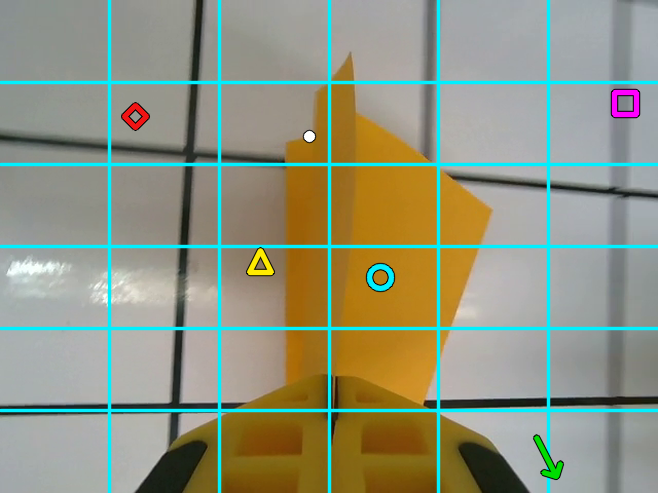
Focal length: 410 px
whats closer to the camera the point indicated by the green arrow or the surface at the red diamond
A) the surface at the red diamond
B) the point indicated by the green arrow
A)
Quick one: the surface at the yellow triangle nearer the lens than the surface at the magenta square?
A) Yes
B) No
A)
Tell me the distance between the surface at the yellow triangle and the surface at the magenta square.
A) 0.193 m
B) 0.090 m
A)
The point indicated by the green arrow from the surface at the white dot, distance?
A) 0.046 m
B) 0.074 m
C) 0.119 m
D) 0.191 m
D)
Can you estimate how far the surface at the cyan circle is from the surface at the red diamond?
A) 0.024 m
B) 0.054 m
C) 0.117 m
C)
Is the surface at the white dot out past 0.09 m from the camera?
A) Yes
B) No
A)
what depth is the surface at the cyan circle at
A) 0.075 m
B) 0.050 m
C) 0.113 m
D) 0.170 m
D)
